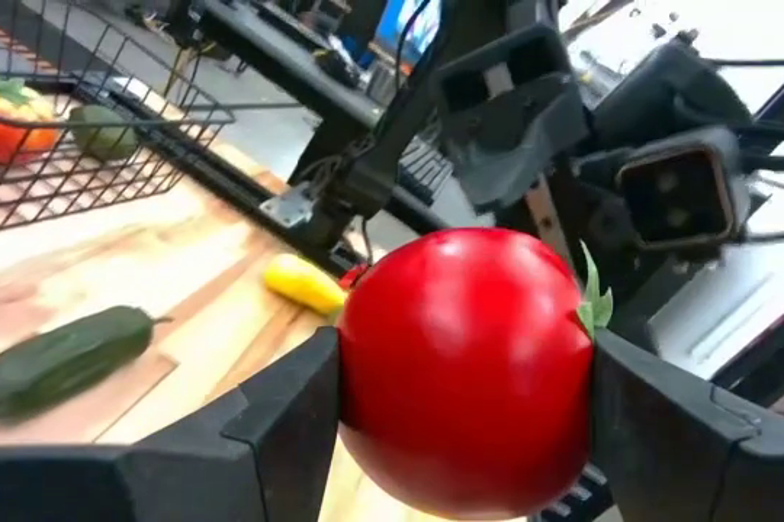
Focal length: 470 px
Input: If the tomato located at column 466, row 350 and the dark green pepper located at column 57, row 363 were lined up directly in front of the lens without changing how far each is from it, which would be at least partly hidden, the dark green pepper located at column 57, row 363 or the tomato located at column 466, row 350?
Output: The dark green pepper
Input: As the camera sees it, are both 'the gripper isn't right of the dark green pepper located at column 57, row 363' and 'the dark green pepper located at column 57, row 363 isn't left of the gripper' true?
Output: No
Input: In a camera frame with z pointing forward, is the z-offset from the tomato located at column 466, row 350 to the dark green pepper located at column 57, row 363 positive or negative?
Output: Positive
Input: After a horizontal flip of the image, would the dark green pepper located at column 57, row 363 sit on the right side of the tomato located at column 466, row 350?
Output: Yes
